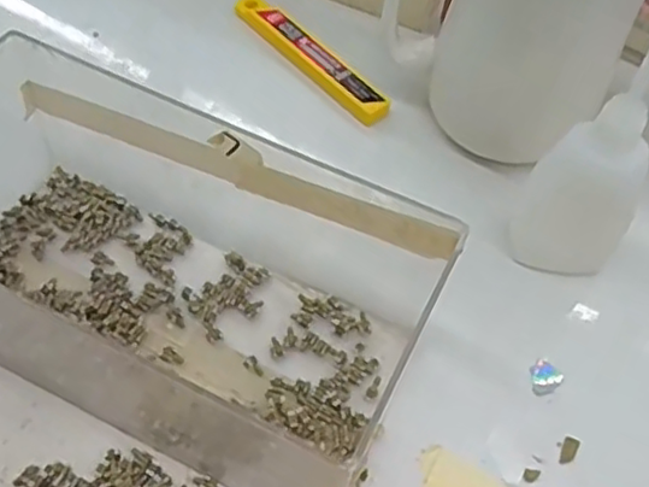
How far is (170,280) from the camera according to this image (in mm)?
293

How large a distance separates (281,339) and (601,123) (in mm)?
138

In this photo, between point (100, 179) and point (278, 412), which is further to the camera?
point (100, 179)

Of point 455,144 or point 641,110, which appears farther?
point 455,144

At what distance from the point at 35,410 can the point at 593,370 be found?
0.672ft

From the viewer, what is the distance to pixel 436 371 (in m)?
0.284

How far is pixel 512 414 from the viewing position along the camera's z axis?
0.909ft

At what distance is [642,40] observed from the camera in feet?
1.264

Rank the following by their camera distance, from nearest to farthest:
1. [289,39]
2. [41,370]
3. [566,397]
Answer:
[41,370], [566,397], [289,39]

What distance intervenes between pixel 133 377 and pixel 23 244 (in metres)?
0.077

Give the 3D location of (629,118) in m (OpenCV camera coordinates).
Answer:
(0.105, -0.043, 0.261)

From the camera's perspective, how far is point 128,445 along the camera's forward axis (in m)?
0.255

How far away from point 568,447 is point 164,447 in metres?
0.142

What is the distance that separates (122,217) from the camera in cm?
30.8

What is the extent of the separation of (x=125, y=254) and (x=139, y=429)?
0.074 metres

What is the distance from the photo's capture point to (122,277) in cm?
29.2

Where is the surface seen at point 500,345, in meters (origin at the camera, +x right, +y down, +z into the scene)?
(0.068, 0.039, 0.293)

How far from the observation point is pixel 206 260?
30.0cm

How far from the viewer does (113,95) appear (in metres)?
0.275

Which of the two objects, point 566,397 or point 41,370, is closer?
point 41,370

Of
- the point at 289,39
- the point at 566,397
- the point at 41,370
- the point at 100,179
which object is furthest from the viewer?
the point at 289,39

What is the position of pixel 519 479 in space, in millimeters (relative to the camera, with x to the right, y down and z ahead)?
(67, 81, 262)

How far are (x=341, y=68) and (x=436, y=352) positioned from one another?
0.495 feet
